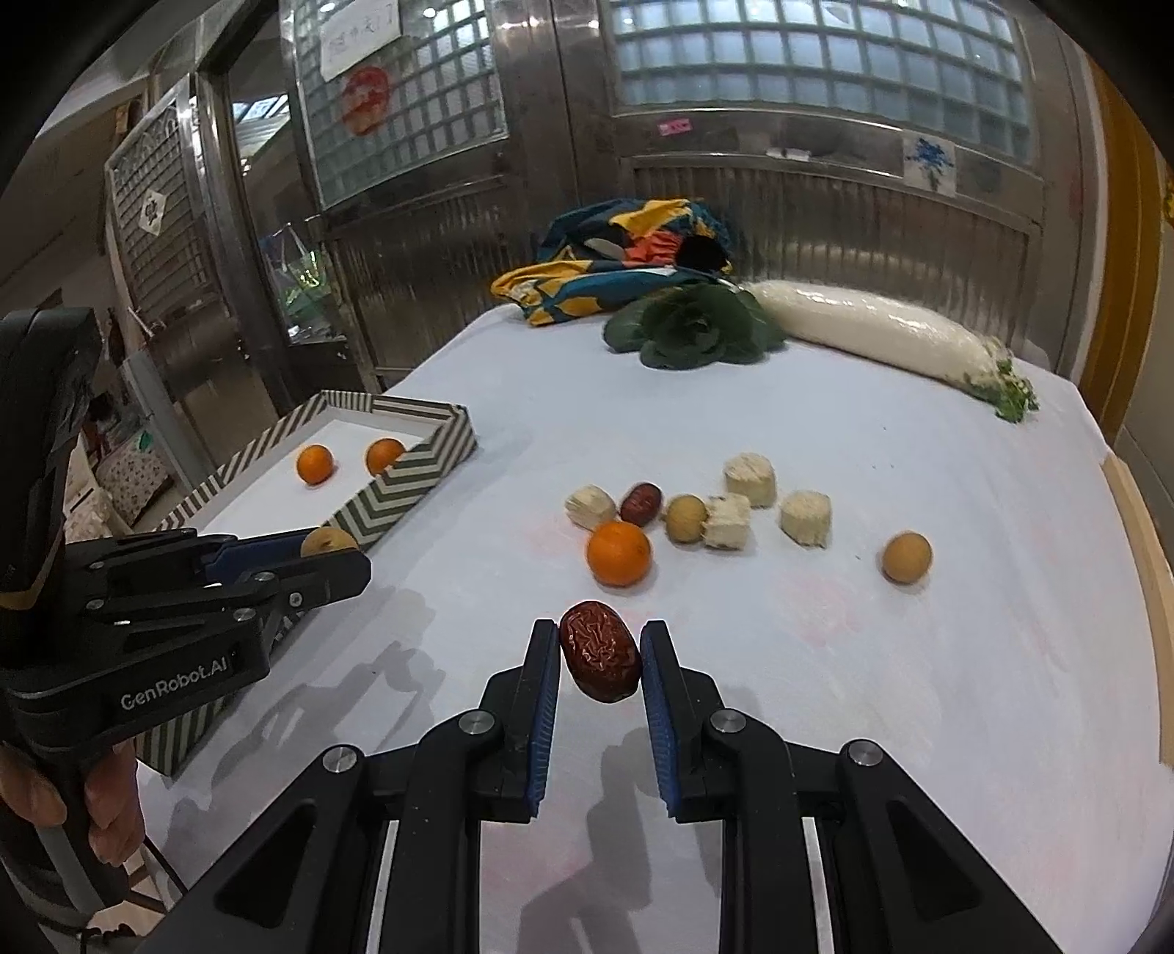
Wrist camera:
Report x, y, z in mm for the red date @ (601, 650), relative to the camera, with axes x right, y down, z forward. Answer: (3, 33, 112)
